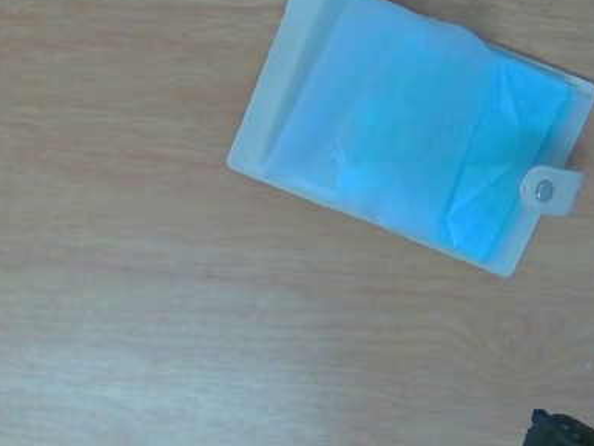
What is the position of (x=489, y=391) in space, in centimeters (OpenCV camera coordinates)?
(10.4, 9.1, 33.6)

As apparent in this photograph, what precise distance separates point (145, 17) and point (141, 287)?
0.471 ft

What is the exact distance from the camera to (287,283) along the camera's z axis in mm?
328

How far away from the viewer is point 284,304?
33.0 cm

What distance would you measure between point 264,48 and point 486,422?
0.23 meters

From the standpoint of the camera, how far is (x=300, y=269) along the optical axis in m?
0.33

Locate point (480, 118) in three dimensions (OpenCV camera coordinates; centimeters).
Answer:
(8.7, -5.0, 30.0)

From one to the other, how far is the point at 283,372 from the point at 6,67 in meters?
0.22

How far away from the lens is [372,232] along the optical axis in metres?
0.32

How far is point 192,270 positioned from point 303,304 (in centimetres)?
6.3

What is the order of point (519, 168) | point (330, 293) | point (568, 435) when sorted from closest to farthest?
point (568, 435) < point (519, 168) < point (330, 293)

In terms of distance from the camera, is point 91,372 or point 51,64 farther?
point 91,372

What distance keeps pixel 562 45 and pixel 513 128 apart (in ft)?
0.16

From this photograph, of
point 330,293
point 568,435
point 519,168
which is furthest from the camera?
point 330,293

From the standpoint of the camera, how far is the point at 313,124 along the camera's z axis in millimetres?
304

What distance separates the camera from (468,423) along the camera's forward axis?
340 mm

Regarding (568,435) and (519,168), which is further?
(519,168)

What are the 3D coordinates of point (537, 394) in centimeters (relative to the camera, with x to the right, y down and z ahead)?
(12.9, 9.2, 33.6)

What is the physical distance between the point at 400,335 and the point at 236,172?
0.12 m

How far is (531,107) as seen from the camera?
30.4 cm

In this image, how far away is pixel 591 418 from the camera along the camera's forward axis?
338 mm

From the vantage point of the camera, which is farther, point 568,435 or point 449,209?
point 449,209

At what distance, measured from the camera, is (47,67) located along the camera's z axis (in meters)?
0.31
